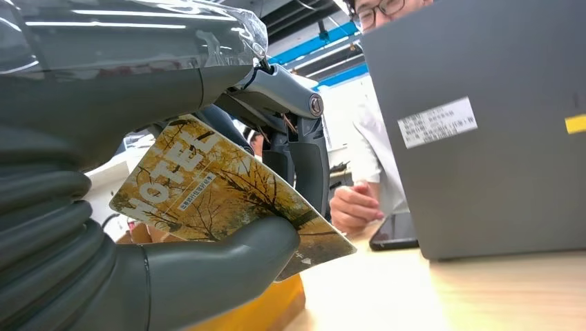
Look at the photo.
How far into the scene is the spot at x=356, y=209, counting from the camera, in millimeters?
It's 492 millimeters away.
